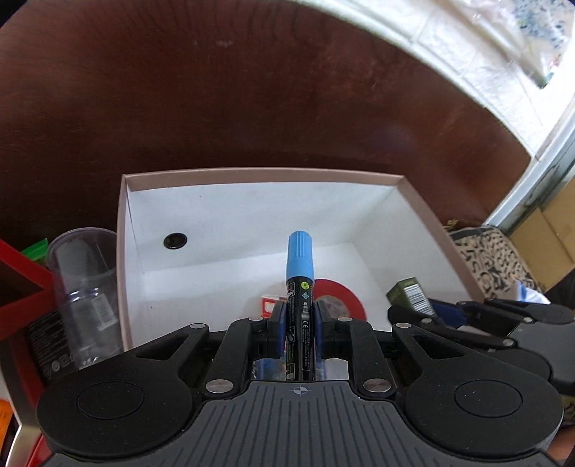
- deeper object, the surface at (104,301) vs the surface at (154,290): the surface at (154,290)
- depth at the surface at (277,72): 149 mm
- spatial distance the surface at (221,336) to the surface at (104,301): 97 mm
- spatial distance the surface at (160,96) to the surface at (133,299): 124 mm
